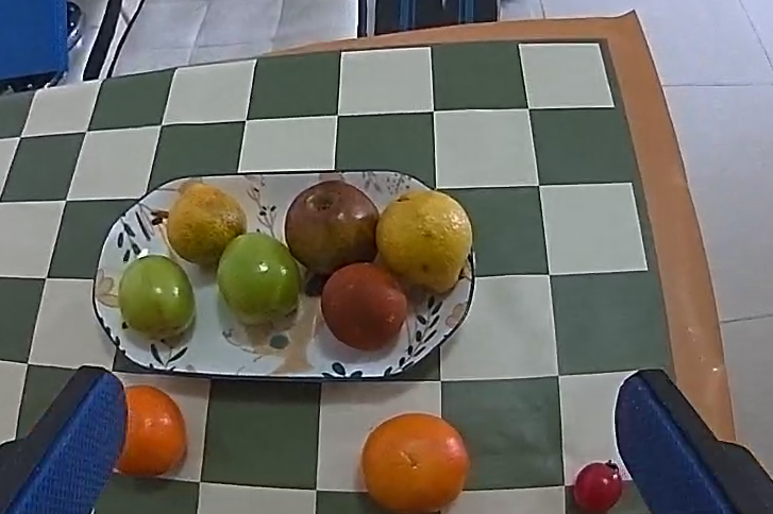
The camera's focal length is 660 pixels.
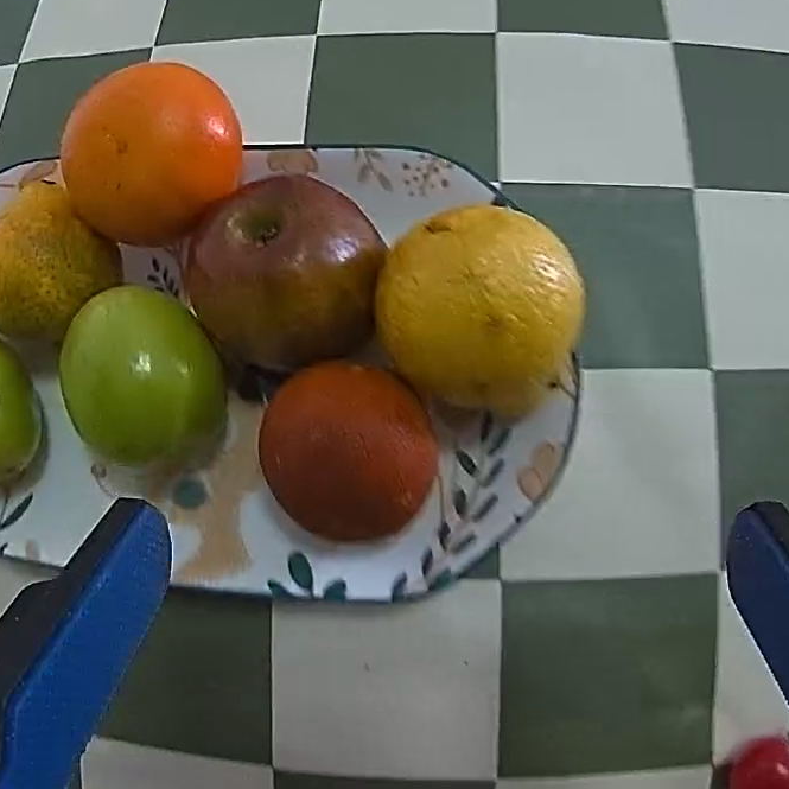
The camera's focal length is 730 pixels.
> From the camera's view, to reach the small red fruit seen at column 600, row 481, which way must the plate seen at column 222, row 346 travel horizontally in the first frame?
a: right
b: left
a
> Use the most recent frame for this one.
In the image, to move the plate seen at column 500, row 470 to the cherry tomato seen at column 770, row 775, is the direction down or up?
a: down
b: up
a
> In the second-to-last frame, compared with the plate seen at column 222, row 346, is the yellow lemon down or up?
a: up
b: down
a
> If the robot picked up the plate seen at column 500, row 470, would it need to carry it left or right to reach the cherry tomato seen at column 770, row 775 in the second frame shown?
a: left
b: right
b
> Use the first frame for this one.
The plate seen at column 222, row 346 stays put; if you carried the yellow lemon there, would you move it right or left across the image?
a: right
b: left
b
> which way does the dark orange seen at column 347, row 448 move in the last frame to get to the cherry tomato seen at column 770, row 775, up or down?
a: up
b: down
b
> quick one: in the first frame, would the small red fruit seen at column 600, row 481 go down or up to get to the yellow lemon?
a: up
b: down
a
